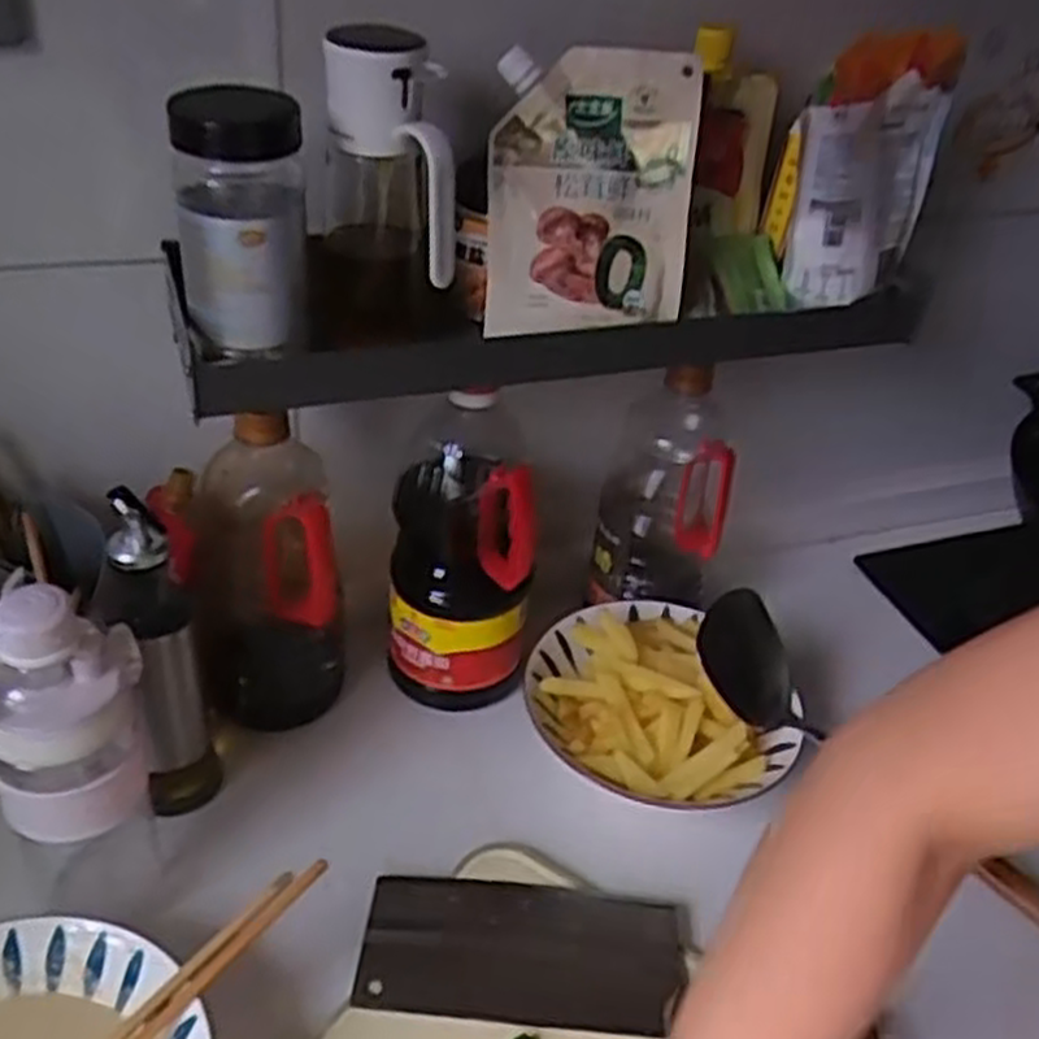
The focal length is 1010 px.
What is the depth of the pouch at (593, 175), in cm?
60.9
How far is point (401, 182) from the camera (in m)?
0.52
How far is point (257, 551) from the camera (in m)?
0.66
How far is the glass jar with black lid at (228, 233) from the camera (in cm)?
53.2
